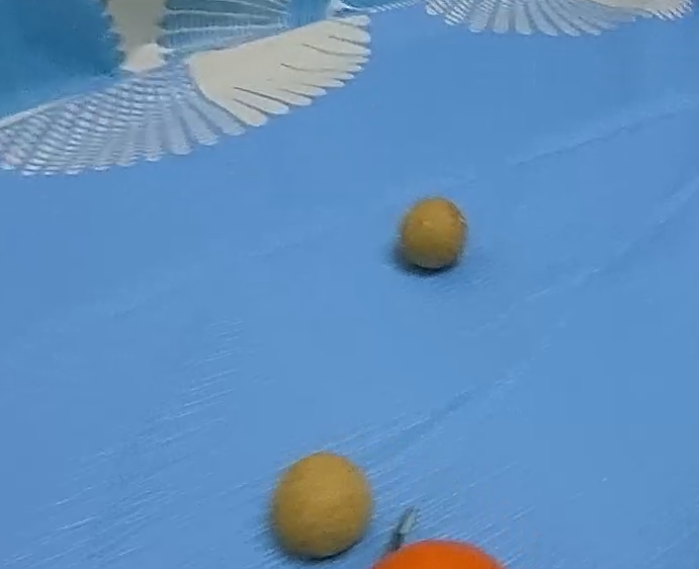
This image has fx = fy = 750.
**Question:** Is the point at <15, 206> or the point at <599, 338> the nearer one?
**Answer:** The point at <599, 338>

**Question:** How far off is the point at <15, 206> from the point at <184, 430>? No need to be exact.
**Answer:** Around 208 millimeters

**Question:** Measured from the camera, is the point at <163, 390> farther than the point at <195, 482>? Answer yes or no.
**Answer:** Yes

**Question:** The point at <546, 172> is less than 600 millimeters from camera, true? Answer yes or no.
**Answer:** Yes

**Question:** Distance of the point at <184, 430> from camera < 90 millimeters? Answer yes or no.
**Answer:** No

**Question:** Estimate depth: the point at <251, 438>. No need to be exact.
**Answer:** Around 220 millimeters

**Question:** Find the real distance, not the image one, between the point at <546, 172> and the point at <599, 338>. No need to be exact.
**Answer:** Around 115 millimeters

